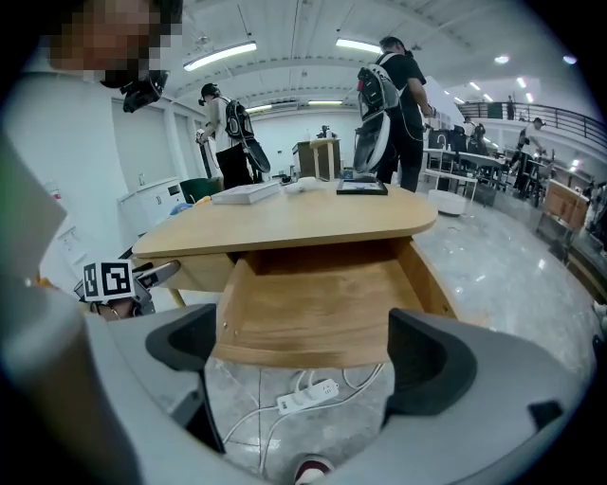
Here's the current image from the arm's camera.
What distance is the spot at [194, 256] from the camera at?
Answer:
Roughly 25.6 cm.
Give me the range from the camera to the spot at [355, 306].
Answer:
It's 22.7 cm away.
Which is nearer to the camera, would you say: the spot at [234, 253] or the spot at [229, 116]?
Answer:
Closer: the spot at [234, 253]
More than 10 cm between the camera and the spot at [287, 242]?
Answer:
Yes
